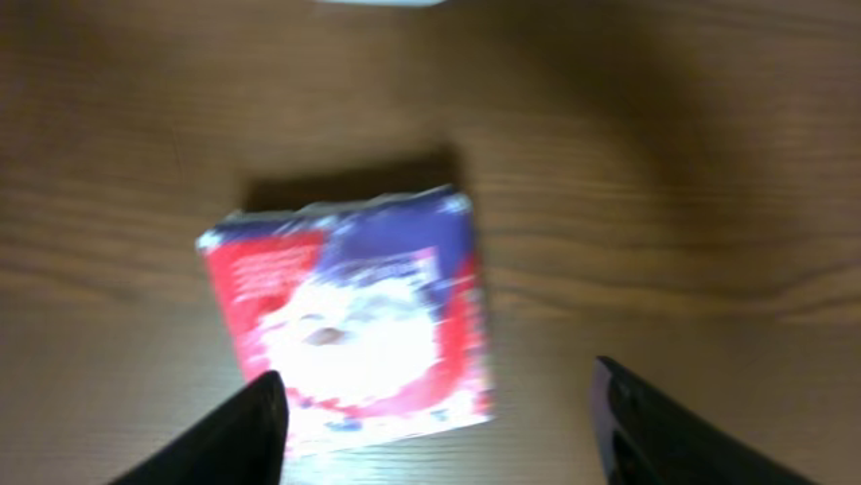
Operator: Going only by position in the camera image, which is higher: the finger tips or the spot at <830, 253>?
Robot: the spot at <830, 253>
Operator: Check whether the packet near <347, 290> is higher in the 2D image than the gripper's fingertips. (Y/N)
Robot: Y
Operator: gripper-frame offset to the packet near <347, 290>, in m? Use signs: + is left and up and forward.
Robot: (0.04, -0.03, 0.10)
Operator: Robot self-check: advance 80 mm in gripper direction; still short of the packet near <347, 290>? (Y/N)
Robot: Y
